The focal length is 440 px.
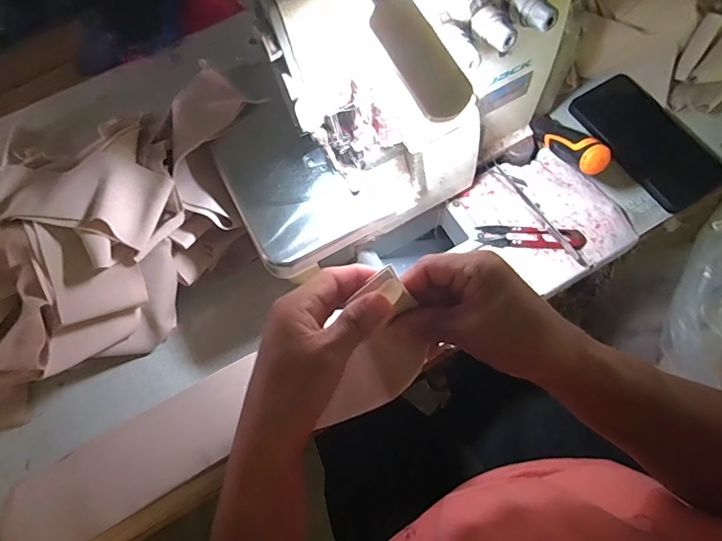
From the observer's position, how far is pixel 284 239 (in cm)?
35.4

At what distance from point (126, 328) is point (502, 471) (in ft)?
1.301

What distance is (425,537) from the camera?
1.370 feet

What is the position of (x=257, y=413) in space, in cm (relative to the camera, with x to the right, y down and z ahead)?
(-5.7, 7.8, 24.0)

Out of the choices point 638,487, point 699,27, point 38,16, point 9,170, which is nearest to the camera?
point 638,487

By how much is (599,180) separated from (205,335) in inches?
17.75

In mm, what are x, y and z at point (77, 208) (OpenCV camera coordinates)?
(-228, -50, 355)

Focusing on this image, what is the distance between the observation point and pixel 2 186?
39.7 centimetres

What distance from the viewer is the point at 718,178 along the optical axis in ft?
1.540

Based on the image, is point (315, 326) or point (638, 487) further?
point (638, 487)

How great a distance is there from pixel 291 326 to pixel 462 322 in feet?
0.319

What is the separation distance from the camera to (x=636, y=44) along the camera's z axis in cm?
47.7

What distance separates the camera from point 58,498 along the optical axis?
0.331 meters

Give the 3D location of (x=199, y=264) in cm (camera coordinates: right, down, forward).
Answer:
(-15.4, -0.5, 42.1)

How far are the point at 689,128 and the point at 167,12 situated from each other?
0.831 meters

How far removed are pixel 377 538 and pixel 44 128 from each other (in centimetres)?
64.3

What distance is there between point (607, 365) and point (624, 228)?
25.1 cm

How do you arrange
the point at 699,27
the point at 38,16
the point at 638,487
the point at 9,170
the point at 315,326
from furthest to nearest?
the point at 38,16
the point at 699,27
the point at 9,170
the point at 638,487
the point at 315,326

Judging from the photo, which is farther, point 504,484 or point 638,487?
point 504,484

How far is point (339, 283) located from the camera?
0.270m

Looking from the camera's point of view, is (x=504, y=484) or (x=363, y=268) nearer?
(x=363, y=268)

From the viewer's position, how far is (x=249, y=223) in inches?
14.43

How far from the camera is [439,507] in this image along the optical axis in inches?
16.85
